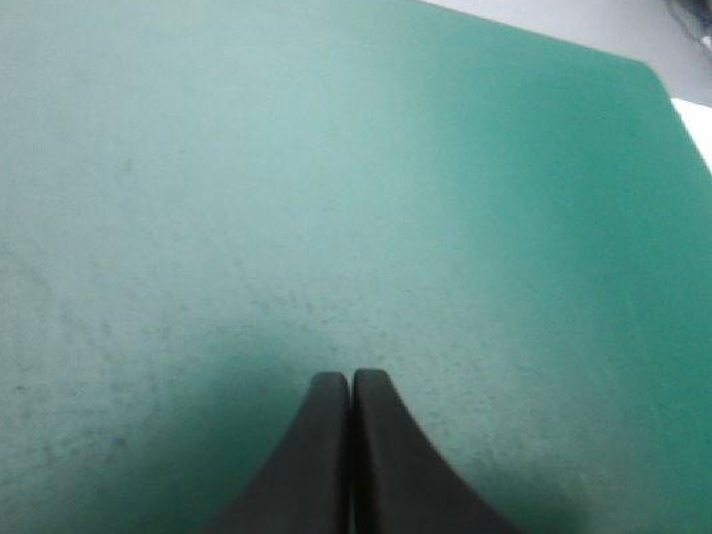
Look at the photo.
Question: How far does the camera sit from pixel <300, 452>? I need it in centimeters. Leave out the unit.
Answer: 8.8

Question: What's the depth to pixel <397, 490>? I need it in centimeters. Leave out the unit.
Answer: 7.9

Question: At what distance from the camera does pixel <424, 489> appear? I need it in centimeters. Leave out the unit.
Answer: 7.9

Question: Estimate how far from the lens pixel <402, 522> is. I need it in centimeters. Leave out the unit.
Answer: 7.2

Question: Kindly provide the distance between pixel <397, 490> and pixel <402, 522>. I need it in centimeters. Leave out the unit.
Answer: 0.7

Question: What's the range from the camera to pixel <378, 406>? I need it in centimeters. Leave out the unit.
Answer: 10.1

